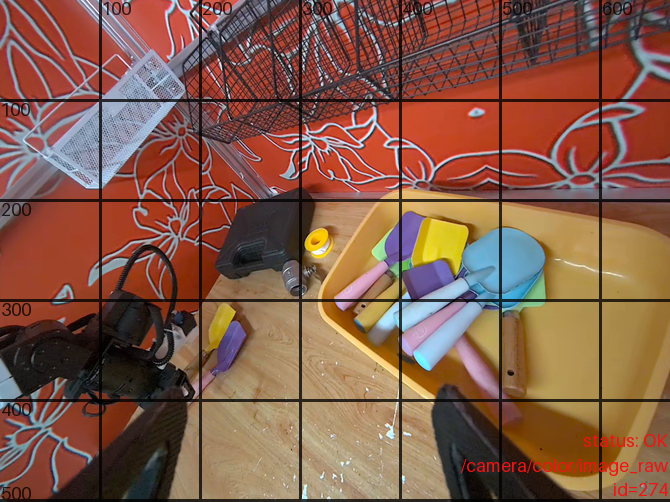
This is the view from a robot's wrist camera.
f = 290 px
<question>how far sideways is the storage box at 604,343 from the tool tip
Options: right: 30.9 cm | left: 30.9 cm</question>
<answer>right: 30.9 cm</answer>
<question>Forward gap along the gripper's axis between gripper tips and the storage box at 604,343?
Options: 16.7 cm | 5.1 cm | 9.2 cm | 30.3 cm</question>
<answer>16.7 cm</answer>
